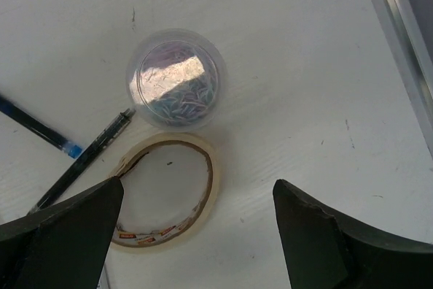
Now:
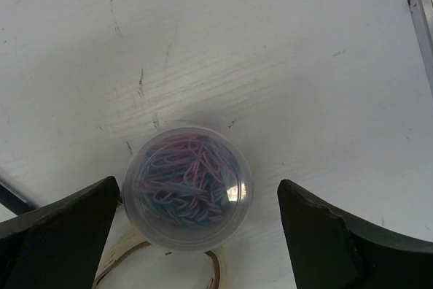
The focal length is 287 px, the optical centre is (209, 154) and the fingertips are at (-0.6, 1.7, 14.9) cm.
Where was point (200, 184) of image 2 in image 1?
[187, 86]
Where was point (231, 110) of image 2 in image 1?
[209, 35]
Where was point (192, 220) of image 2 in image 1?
[182, 115]
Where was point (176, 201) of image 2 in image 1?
[169, 98]
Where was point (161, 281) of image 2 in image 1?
[166, 187]
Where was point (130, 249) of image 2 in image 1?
[137, 155]
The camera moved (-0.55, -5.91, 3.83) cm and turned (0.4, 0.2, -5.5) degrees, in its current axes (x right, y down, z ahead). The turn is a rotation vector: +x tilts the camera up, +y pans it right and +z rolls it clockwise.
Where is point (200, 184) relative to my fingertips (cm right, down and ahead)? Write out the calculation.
Same point in image 1: (187, 86)
Lens distortion: small
With the camera's turn undone = (187, 86) rotated by (-0.4, -0.2, 5.5) degrees = (193, 86)
Shift in y = 86 - 184 = -98 px
Pixels from centre = 86 - 154 = -68 px
Depth = (focal length * move down - pixels from centre * move ahead) / shift = (287 * (-5.91) - (-68) * 3.83) / (-98) = (-1696.17 - (-260.44)) / (-98) = -1435.73 / (-98) = 14.7 cm
Right of the camera = (x - centre x) * depth / focal length = (200 - 209) * 14.7 / 287 = -0.5 cm
Down from the camera = (y - centre y) * depth / focal length = (184 - 154) * 14.7 / 287 = 1.5 cm
From the fingertips = (right, down, depth) - fingertips = (-0.5, 1.5, 14.7) - (-0.6, 1.7, 14.9) = (0.1, -0.2, -0.2) cm
Between the fingers? yes
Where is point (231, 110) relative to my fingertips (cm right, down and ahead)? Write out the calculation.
Same point in image 1: (209, 35)
Lens distortion: small
With the camera's turn undone = (209, 35) rotated by (-0.4, -0.2, 5.5) degrees = (219, 38)
Shift in y = 38 - 110 = -72 px
Pixels from centre = 38 - 154 = -116 px
Depth = (focal length * move down - pixels from centre * move ahead) / shift = (287 * (-5.91) - (-116) * 3.83) / (-72) = (-1696.17 - (-444.28)) / (-72) = -1251.89 / (-72) = 17.4 cm
Right of the camera = (x - centre x) * depth / focal length = (231 - 209) * 17.4 / 287 = 1.3 cm
Down from the camera = (y - centre y) * depth / focal length = (110 - 154) * 17.4 / 287 = -2.7 cm
From the fingertips = (right, down, depth) - fingertips = (1.3, -2.7, 17.4) - (-0.6, 1.7, 14.9) = (1.9, -4.4, 2.5) cm
Between the fingers? no
